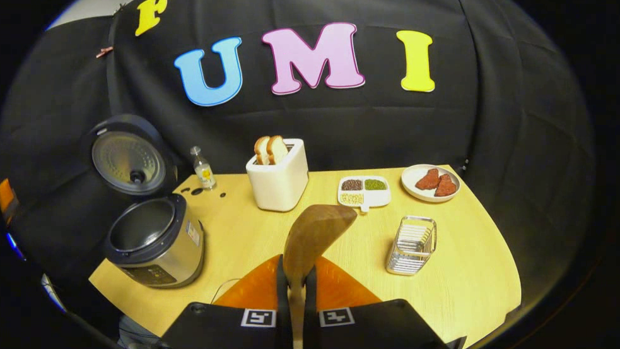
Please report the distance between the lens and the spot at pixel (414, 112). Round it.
73cm.
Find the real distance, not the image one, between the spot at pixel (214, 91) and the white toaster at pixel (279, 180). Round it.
54cm.
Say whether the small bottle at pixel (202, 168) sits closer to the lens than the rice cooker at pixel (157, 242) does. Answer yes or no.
No.
